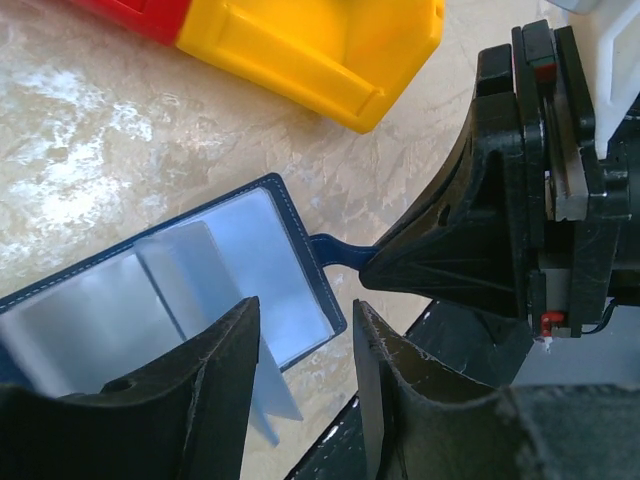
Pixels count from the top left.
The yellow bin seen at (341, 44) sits 200mm from the gripper's fingertips.
